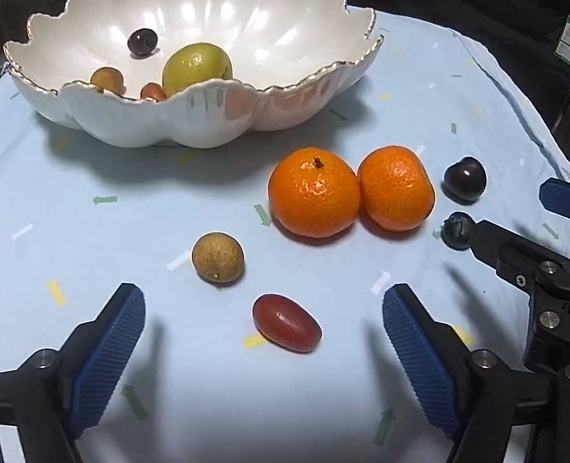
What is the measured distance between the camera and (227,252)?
147mm

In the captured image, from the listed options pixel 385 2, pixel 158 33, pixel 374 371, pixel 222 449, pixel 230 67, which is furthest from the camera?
pixel 385 2

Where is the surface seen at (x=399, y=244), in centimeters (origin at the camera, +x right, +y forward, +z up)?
(6.1, 18.0, -0.8)

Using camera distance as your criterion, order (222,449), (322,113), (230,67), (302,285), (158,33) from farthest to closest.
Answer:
1. (158,33)
2. (322,113)
3. (230,67)
4. (302,285)
5. (222,449)

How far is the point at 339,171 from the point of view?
16.3cm

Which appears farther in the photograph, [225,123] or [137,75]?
[137,75]

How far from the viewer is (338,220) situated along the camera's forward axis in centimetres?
16.3

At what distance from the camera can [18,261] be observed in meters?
0.146

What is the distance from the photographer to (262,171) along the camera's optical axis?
205 millimetres

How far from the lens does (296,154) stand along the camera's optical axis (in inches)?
6.63

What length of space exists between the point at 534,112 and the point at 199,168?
33.5 cm

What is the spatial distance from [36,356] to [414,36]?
0.461 m

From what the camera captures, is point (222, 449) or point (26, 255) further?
point (26, 255)

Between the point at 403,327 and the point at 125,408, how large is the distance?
10.7 cm

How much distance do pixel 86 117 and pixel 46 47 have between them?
0.148m

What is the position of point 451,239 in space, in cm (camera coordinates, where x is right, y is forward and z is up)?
(9.1, 17.7, -0.6)

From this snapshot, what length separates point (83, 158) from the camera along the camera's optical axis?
0.197 metres

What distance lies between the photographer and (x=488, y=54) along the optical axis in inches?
13.70

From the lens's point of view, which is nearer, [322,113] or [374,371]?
[374,371]

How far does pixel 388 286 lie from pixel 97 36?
1.044 feet

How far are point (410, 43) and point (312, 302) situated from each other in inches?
13.58

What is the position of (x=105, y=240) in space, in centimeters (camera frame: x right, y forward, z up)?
(-9.1, 16.3, -0.7)

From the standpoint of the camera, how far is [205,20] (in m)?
0.307
